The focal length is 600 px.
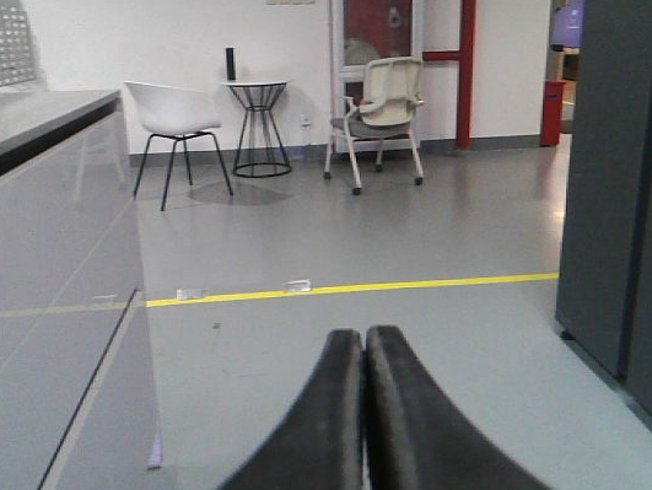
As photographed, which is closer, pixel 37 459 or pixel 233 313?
pixel 37 459

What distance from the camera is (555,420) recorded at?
1709 millimetres

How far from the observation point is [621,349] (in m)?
1.756

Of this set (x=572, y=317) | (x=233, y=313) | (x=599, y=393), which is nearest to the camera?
(x=599, y=393)

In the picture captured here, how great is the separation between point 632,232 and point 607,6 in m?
0.630

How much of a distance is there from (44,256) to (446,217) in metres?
2.866

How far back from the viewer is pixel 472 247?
301.8 cm

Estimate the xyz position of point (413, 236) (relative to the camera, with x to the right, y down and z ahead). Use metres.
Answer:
(0.459, -0.045, 3.186)

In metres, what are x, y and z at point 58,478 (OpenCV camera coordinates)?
(-0.361, 0.314, 0.845)

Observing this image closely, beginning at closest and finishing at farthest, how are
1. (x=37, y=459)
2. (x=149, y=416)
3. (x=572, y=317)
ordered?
1. (x=37, y=459)
2. (x=149, y=416)
3. (x=572, y=317)

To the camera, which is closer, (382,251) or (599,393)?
(599,393)

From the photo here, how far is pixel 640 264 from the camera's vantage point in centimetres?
162.2

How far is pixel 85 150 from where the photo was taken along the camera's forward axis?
101.0 cm

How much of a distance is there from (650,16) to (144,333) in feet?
4.732

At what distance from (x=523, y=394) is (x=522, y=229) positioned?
5.195 ft

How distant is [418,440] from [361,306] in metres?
2.356

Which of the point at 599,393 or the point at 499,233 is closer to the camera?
the point at 599,393

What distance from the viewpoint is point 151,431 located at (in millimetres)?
1482

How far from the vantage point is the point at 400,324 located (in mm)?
2261

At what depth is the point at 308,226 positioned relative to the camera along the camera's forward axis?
3.398m

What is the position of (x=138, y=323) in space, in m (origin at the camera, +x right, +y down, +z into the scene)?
(-0.412, 0.172, 1.350)

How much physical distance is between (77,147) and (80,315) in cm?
26.5

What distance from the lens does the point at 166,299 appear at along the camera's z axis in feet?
8.375
